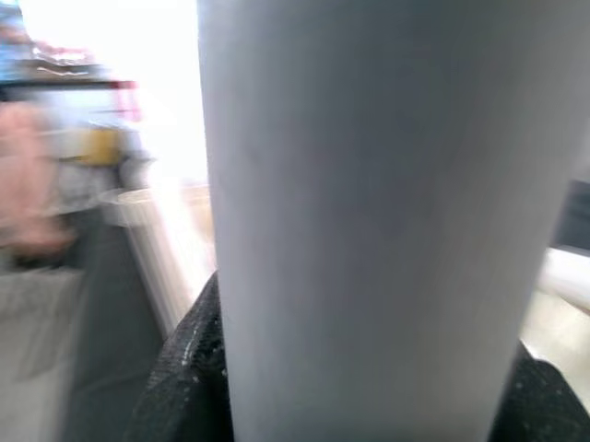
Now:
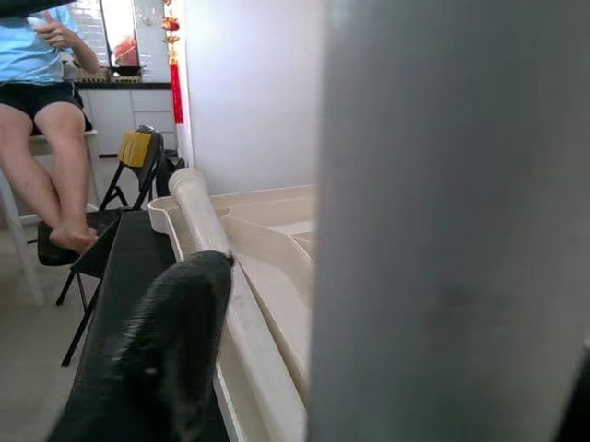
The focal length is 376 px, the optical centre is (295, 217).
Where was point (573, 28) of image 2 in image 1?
out of view
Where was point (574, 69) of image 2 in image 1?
out of view
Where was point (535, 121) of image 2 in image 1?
out of view
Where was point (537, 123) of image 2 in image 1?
out of view
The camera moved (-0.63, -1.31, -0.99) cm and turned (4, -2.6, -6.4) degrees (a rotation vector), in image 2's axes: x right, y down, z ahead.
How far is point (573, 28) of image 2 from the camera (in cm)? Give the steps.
Match in image 1: out of view, so can't triangulate
Depth ≈ 5.2 cm
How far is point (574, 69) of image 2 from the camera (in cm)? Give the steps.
Match in image 1: out of view, so can't triangulate
Depth ≈ 5.4 cm
